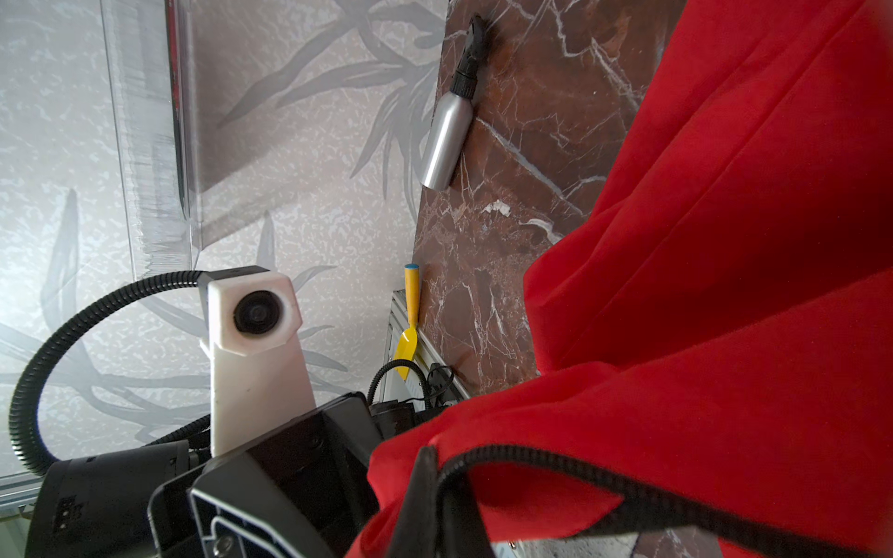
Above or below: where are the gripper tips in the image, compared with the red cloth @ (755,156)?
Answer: below
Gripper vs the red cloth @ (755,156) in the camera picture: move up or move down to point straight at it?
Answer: up
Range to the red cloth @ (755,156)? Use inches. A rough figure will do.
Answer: 5
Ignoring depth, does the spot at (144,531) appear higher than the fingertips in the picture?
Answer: no
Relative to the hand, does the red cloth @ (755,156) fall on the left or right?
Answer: right
